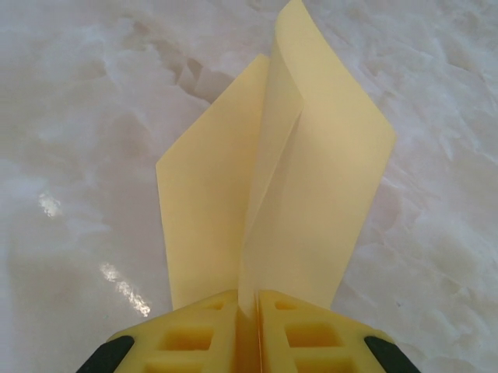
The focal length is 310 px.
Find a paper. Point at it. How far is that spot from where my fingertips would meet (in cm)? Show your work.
Where the fingertips would meet: at (251, 305), depth ≈ 9.3 cm
Paper: at (268, 183), depth ≈ 14.0 cm
Ahead = object depth - fingertip depth = 14.0 - 9.3 = 4.7 cm
Right of the fingertips ≈ 0.8 cm
Down from the fingertips ≈ -3.8 cm
Straight-line distance = √(ahead² + right² + down²) = √(4.7² + 0.8² + (-3.8)²) = 6.1 cm
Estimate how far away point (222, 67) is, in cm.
16.7
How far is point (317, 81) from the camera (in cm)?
17.8
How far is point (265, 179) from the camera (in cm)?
14.1
